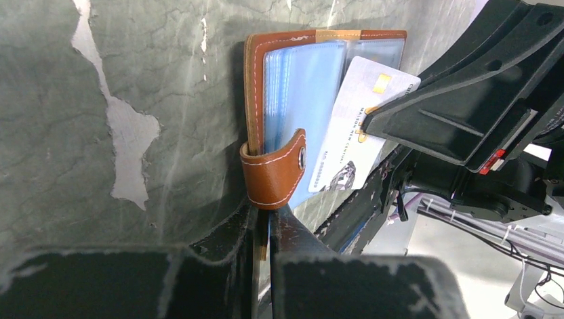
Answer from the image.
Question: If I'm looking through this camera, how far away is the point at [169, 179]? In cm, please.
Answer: 10.6

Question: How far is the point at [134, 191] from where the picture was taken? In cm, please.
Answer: 9.7

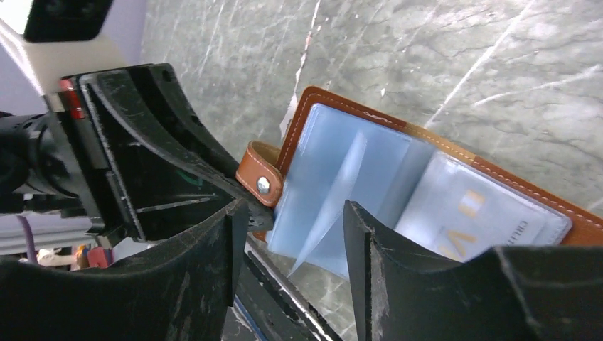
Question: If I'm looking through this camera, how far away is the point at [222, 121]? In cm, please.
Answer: 34.3

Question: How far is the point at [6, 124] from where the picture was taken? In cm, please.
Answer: 19.8

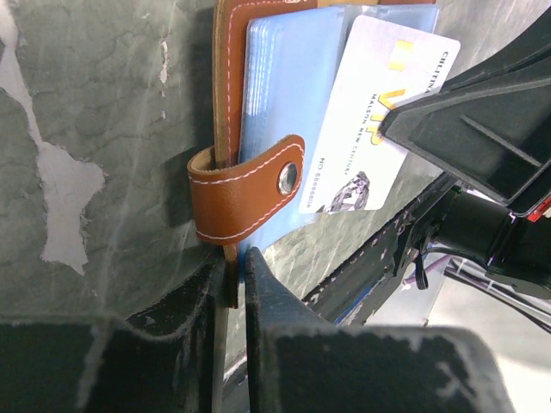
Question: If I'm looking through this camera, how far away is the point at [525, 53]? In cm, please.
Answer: 17.8

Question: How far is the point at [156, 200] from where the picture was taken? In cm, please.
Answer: 11.4

